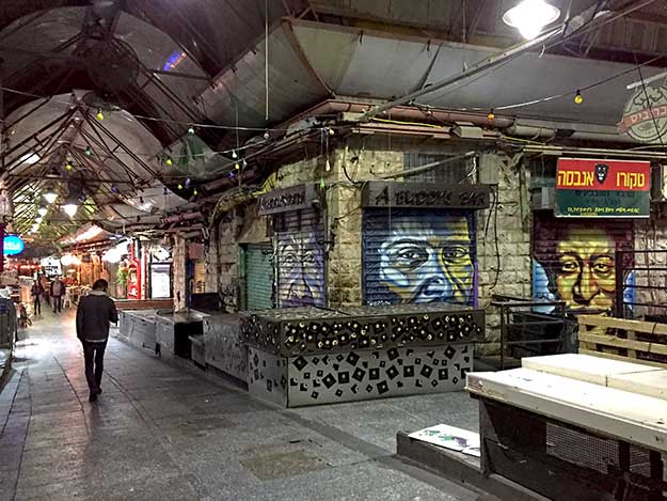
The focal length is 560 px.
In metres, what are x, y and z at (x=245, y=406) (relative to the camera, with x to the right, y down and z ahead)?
(-1.20, 2.14, 7.67)

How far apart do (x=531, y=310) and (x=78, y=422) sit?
803 cm

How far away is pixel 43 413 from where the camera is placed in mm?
7824

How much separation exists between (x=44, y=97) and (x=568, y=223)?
1204cm

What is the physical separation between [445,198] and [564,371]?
6184 millimetres

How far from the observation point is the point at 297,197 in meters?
10.4

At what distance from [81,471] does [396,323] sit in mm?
4220

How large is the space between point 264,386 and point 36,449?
297 centimetres

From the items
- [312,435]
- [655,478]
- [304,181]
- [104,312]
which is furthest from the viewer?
[304,181]

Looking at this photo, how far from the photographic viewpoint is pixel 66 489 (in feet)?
15.8

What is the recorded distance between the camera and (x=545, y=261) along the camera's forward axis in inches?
448

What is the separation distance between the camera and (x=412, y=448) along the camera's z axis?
5.30m

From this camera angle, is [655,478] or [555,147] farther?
[555,147]

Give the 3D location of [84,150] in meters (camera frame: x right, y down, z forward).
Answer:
(-8.78, -3.54, 19.75)

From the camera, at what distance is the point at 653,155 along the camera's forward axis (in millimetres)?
11781

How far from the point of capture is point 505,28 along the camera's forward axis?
994 centimetres

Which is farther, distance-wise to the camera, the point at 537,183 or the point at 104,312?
the point at 537,183

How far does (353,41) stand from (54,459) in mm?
7263

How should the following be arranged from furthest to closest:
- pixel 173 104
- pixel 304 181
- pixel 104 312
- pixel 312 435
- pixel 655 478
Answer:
pixel 173 104
pixel 304 181
pixel 104 312
pixel 312 435
pixel 655 478

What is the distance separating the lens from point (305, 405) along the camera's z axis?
7418 millimetres

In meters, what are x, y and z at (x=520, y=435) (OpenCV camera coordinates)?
(1.41, 1.39, 4.21)

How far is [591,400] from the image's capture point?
11.4 feet

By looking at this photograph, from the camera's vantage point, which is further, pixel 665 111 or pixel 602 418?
pixel 665 111
